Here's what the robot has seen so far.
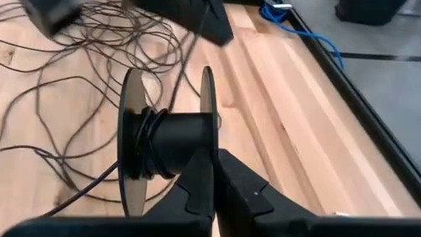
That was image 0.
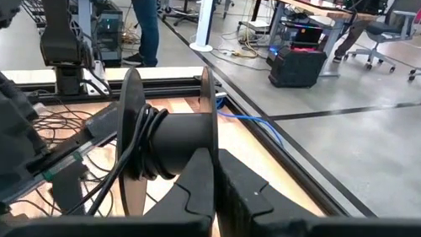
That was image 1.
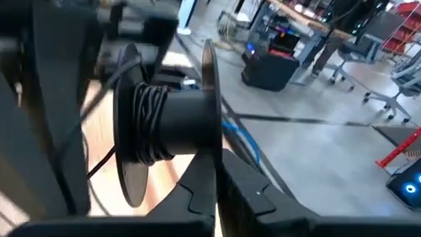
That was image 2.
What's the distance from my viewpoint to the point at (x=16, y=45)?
97 mm
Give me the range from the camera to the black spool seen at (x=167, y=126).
115 mm
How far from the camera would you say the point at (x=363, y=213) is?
2020 mm
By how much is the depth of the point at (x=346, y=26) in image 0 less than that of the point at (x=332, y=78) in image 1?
905 mm
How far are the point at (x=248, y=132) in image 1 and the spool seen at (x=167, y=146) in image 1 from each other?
509 mm
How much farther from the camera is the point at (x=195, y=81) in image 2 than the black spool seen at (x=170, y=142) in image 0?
512 mm
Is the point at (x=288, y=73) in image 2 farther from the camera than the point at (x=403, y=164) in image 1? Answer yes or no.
yes
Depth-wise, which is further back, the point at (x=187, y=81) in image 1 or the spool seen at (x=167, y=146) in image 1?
the point at (x=187, y=81) in image 1
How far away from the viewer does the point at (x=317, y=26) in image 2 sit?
2964 mm
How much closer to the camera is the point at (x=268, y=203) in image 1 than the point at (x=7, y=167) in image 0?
216 mm
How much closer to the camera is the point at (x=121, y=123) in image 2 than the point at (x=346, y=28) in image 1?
3065 mm
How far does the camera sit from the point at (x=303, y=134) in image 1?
2233 mm
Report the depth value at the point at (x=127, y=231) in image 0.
33 mm
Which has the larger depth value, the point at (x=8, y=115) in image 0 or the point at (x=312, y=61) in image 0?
the point at (x=312, y=61) in image 0
